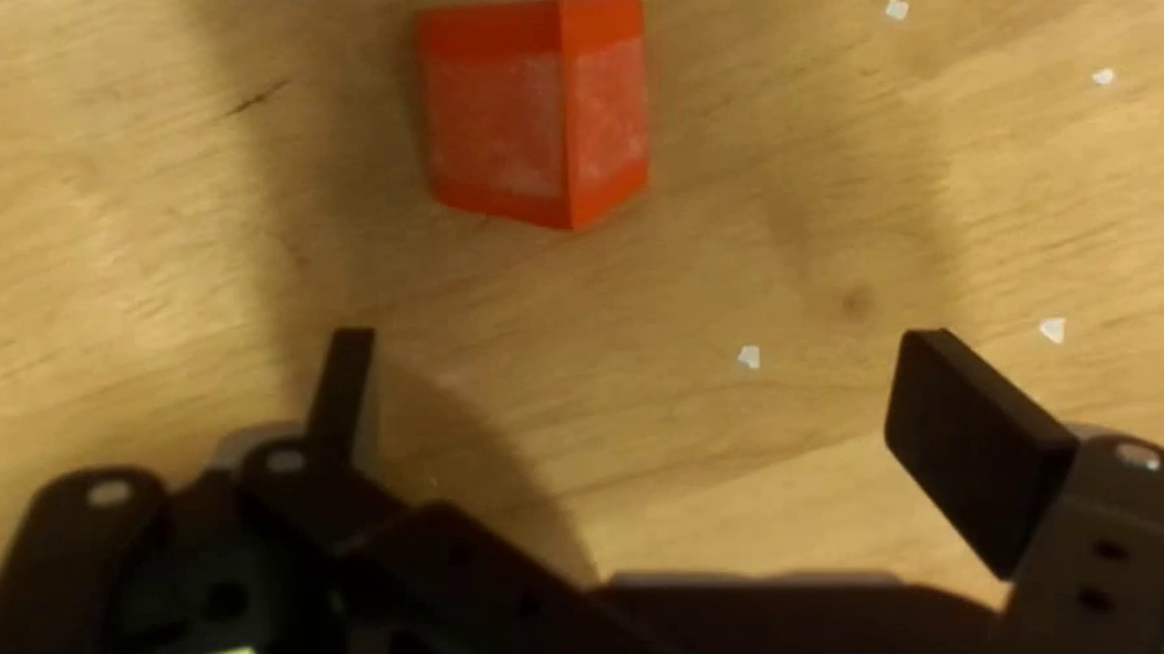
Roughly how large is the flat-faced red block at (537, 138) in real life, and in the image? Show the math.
Actual size: about 3.9 cm
Edges: (529, 3), (543, 225)
Apparent size = sqrt((543 - 529)^2 + (225 - 3)^2) = 222 px
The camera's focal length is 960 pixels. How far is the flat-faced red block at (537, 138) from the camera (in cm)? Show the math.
Distance = focal length * actual size / apparent size = 960 * 3.9 / 222 = 16.9 cm
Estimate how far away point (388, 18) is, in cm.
19.5
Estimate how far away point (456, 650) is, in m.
0.08
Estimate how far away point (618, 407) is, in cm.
22.2
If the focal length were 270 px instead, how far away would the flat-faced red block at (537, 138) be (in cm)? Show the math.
Distance = focal length * actual size / apparent size = 270 * 3.9 / 222 = 4.7 cm
